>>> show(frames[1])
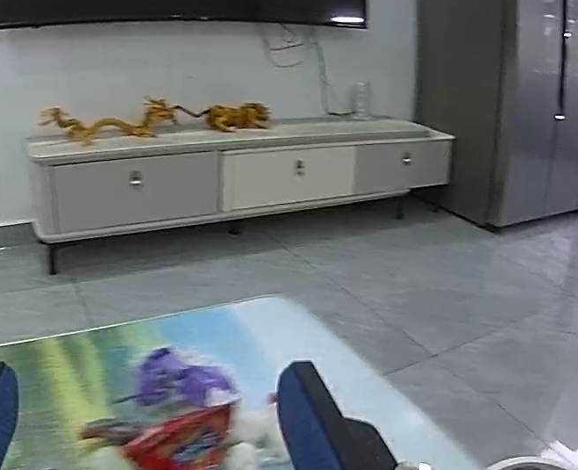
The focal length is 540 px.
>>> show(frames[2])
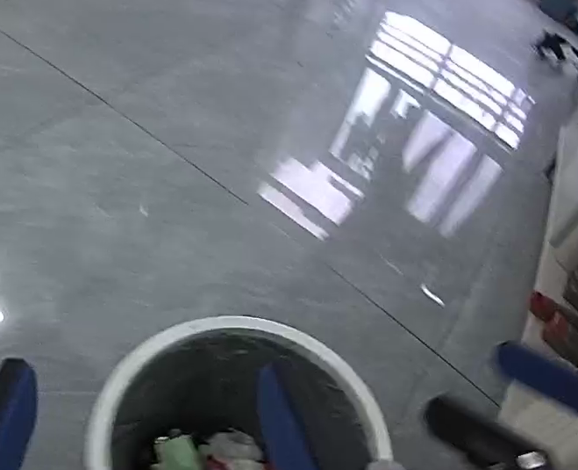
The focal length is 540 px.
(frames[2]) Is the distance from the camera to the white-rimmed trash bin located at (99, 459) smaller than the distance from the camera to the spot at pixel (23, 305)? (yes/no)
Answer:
Yes.
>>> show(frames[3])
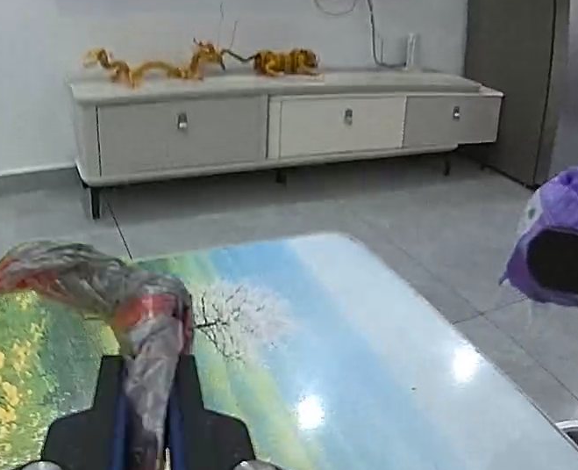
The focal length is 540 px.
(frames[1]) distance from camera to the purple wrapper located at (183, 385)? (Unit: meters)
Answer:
Close to 0.4 metres.
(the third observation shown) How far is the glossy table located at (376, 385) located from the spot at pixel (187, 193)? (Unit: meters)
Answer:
~1.6 metres
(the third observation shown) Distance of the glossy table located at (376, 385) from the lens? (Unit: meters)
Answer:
About 0.4 metres from the camera.
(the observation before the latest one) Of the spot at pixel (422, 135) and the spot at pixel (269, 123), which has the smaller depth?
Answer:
The spot at pixel (269, 123) is nearer the lens.
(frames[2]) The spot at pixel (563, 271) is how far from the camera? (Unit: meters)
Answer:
Depth: 0.9 metres.
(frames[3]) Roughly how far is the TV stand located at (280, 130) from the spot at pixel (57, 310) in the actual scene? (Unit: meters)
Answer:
roughly 1.5 metres
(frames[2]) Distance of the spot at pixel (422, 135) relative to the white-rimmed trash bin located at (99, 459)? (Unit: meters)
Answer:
Around 1.2 metres.
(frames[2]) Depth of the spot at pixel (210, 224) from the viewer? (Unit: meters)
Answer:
Estimated at 0.9 metres.
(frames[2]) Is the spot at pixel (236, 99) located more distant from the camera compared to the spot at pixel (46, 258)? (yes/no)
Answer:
Yes.
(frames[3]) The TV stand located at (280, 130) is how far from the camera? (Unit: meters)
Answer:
It's roughly 1.9 metres from the lens.
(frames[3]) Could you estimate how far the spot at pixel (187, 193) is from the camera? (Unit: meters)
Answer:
Close to 1.9 metres.
